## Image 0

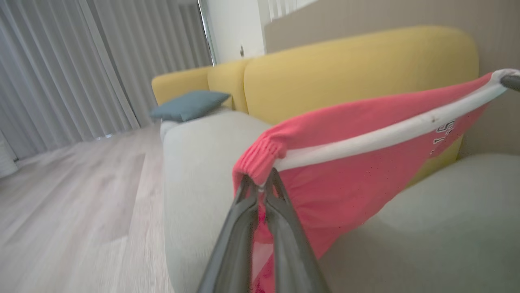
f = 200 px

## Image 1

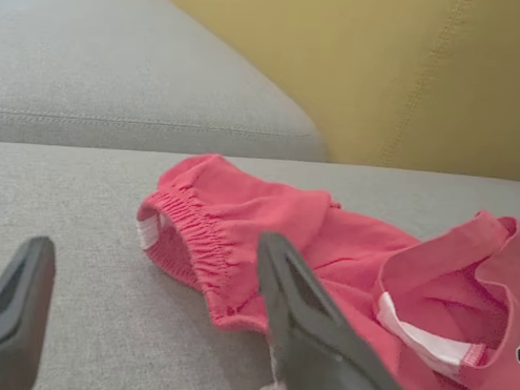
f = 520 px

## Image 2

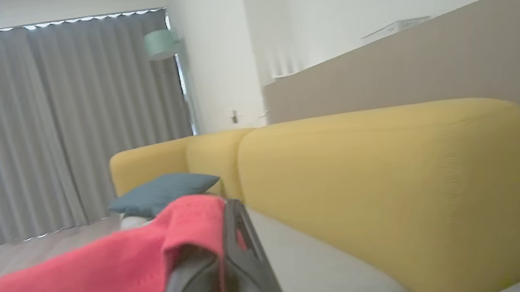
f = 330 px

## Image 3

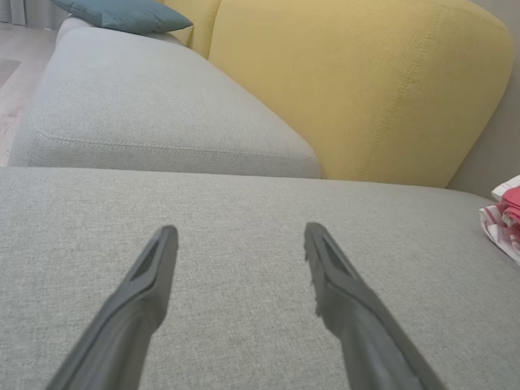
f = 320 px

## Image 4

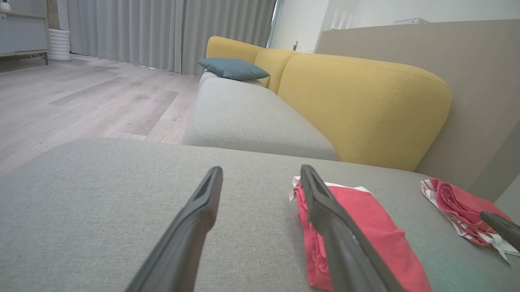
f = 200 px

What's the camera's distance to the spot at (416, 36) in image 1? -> 0.71 m
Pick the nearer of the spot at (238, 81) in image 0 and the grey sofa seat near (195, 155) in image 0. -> the grey sofa seat near (195, 155) in image 0
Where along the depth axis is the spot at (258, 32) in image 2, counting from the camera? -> 1.94 m
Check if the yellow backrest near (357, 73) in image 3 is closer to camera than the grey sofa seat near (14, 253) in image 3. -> no
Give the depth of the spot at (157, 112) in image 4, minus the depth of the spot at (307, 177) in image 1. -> 1.06 m
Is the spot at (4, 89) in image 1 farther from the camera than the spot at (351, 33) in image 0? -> no
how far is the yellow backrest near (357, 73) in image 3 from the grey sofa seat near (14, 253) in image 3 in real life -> 0.65 m
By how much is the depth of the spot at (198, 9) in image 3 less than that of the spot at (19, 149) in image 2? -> 1.46 m
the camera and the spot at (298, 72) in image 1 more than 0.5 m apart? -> yes
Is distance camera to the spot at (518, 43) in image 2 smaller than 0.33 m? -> no
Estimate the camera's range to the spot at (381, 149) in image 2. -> 0.77 m
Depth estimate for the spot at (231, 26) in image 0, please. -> 2.06 m
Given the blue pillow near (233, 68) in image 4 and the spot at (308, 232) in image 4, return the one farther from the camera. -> the blue pillow near (233, 68) in image 4
